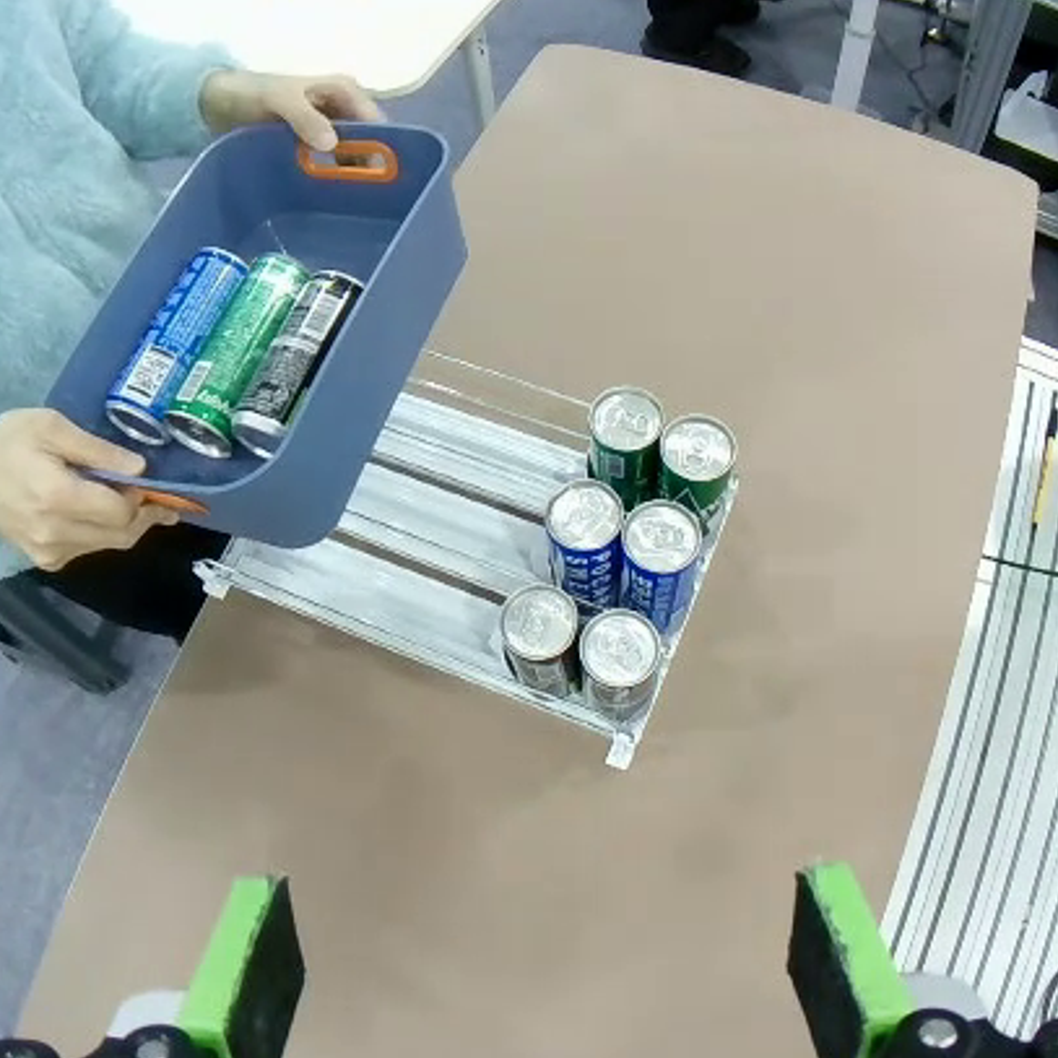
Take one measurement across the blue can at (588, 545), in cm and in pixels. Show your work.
Physical span ~ 4.3 cm
Endpoints: (552, 545), (619, 545)
Span in pixels = 619 - 552 = 67 px
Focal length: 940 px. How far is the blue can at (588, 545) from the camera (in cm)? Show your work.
Distance from the camera = focal length * physical span / span in pixels = 940 * 4.3 / 67 = 60.3 cm
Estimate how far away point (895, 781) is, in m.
0.673
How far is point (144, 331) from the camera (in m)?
0.585
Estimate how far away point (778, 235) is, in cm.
85.6
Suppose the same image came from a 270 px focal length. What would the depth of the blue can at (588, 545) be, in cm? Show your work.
Distance from the camera = focal length * physical span / span in pixels = 270 * 4.3 / 67 = 17.3 cm
